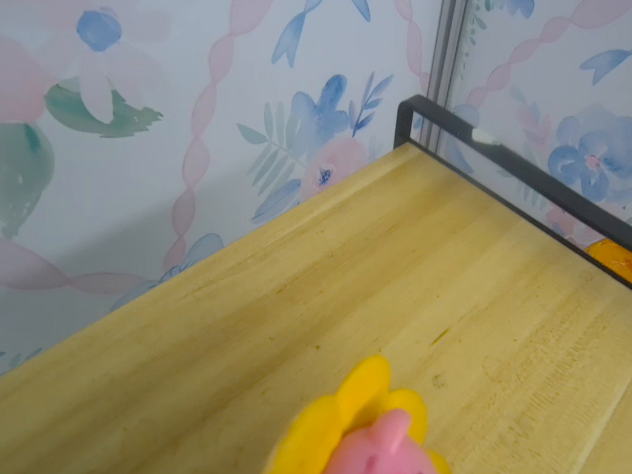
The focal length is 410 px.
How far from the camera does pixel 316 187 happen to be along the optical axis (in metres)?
0.627

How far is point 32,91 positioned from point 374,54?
39.2cm

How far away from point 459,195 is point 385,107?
19.41 inches

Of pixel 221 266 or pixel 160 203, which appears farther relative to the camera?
pixel 160 203

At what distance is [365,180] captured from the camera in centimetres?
20.4

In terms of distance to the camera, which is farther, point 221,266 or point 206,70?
point 206,70

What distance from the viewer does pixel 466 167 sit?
8.51 inches

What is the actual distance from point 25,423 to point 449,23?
26.88 inches

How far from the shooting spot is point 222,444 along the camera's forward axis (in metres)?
0.125

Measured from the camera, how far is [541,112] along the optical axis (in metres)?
0.602

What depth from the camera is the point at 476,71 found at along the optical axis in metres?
0.657

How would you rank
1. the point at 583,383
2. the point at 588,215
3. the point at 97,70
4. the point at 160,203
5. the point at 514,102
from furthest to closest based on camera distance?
the point at 514,102, the point at 160,203, the point at 97,70, the point at 588,215, the point at 583,383

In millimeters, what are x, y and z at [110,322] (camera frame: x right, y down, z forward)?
(-70, 29, 155)

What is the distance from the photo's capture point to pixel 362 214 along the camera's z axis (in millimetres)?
189

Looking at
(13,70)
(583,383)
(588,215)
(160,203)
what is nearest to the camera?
(583,383)

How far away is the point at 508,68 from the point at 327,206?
562 mm

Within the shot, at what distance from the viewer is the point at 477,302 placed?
154mm

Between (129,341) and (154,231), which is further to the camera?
(154,231)

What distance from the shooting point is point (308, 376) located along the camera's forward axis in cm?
13.7

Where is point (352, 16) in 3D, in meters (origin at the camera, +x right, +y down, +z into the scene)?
(0.050, -0.249, 0.523)

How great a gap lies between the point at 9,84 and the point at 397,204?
30.1 centimetres

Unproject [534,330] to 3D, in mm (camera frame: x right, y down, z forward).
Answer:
(85, 34, 144)

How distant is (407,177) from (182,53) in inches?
11.35
